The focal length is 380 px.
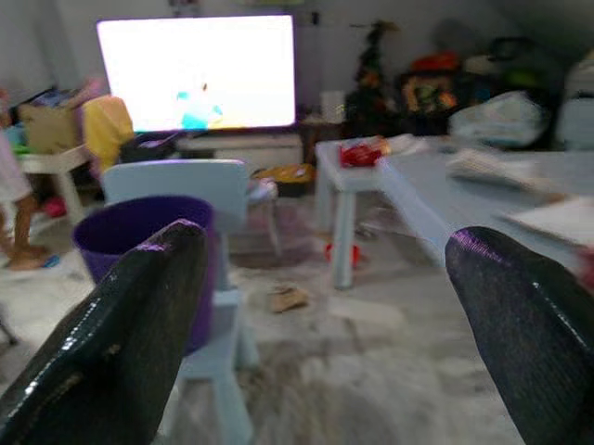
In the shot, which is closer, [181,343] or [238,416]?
[181,343]

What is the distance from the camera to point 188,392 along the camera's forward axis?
3.471 feet

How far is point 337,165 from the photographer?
139.4 centimetres

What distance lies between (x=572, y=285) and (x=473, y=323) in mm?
29

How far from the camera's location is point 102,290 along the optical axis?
66 mm

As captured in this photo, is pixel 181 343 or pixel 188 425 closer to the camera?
pixel 181 343

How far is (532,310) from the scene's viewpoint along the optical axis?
0.224ft

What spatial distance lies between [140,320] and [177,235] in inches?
1.06

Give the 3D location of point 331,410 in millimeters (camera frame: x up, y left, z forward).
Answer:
(-507, -93, 987)

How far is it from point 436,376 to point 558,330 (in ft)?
3.766

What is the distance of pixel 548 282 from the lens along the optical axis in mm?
68

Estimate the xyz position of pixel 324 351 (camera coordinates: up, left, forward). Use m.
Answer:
(-0.419, -0.087, 1.171)

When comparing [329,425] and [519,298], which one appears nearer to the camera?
[519,298]

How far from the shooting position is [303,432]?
36.88 inches

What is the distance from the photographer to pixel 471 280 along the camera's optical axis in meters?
0.091

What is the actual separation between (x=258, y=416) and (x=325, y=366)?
0.241 metres

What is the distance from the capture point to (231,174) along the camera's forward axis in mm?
946
